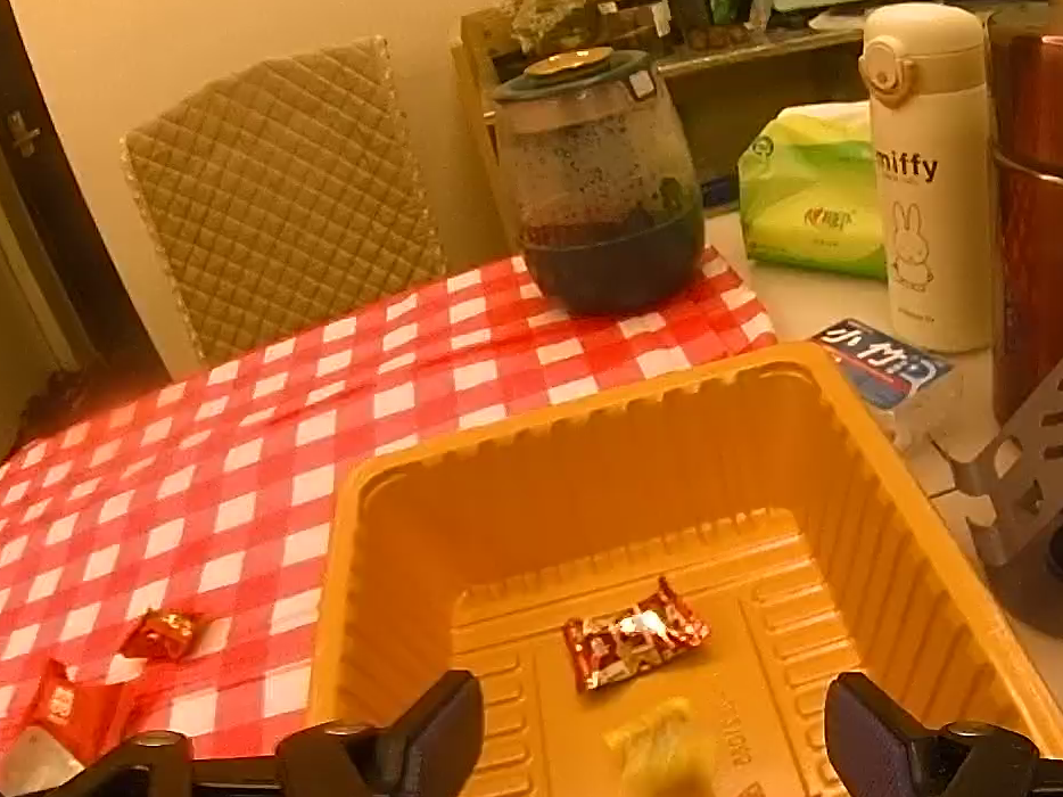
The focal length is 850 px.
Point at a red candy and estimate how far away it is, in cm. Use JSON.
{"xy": [635, 638], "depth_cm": 31.8}
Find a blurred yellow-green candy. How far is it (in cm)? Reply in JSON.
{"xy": [664, 746], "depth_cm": 28.4}
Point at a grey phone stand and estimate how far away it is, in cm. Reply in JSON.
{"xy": [1056, 450], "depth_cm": 28.1}
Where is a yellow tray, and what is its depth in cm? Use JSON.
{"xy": [590, 427], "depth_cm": 35.5}
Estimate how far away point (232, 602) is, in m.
0.408
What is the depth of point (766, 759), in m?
0.280
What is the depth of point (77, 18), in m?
1.031
